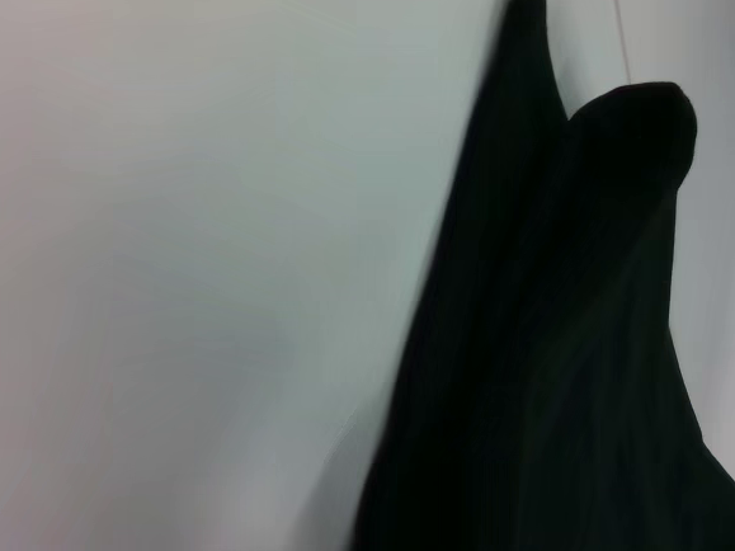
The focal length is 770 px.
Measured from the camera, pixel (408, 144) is 21.9 centimetres away.
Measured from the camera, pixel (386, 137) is 20.9 centimetres away.
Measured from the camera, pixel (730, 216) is 70.7 centimetres away.
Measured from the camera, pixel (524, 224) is 28.6 centimetres away.
